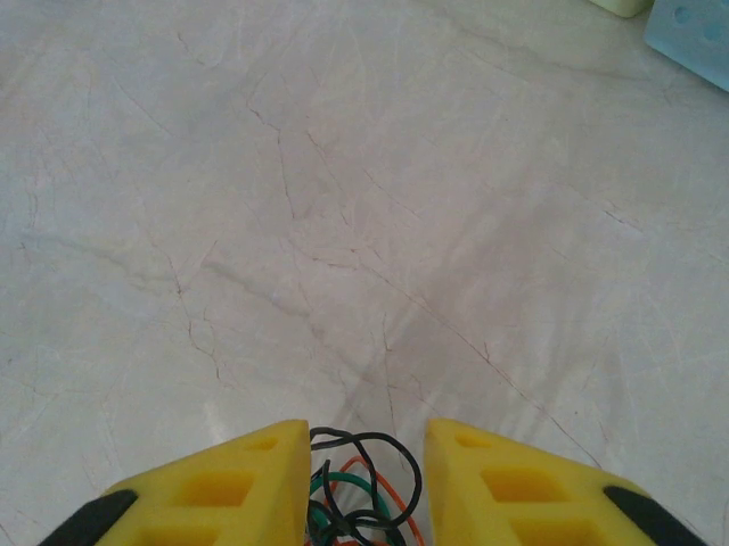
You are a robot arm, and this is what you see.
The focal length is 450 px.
depth check: the spot at column 598, row 265 vs the spot at column 278, row 94, which is farther

spot at column 278, row 94

How far is it from the spot at column 48, row 238 over to the spot at column 598, row 265? (Unit: metres) Round it. Just the number.

0.29

Looking at this photo, would you say the spot at column 38, row 146 is nearer to the camera than the spot at column 48, row 238? (yes/no)

No

How far is the spot at column 550, row 205 away from the spot at column 278, row 94? (Unit: metres) Round it. Just the number.

0.17

Range to the spot at column 187, row 238? (Unit: metres) Round it. Just the number.

0.23

Please tell me the depth of the spot at column 550, row 205 as seen from the camera. (Unit: metres) Round it. Just the number.

0.19

